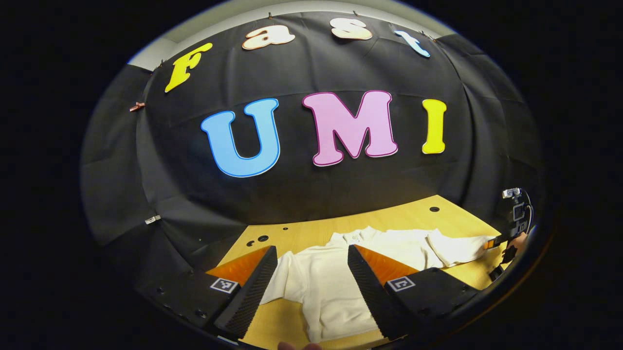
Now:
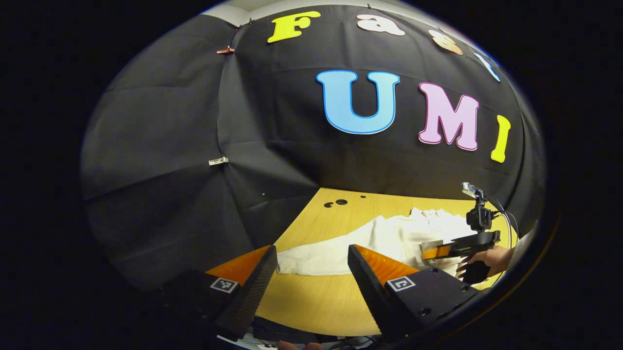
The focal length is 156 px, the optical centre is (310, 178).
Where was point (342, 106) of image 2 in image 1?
[228, 152]
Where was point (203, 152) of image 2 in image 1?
[139, 214]
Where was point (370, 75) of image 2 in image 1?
[246, 108]
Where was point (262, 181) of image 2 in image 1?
[193, 230]
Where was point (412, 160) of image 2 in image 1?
[318, 185]
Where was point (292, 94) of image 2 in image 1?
[189, 147]
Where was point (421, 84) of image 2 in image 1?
[305, 99]
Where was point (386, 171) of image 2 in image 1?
[295, 202]
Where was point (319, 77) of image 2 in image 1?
[203, 125]
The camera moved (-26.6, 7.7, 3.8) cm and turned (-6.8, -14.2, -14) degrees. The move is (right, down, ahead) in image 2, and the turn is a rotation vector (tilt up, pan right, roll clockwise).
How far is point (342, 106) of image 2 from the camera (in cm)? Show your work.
Same point in image 1: (228, 152)
Lens distortion: too large to triangulate
Estimated depth ≈ 55.0 cm
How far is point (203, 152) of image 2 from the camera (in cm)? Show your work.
Same point in image 1: (139, 214)
Lens distortion: too large to triangulate
Estimated depth ≈ 52.0 cm
